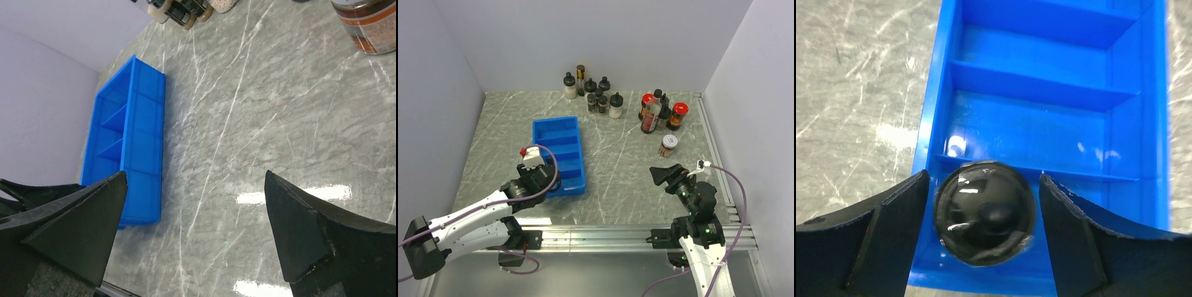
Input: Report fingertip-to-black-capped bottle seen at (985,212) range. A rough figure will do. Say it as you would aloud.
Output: twenty-one millimetres
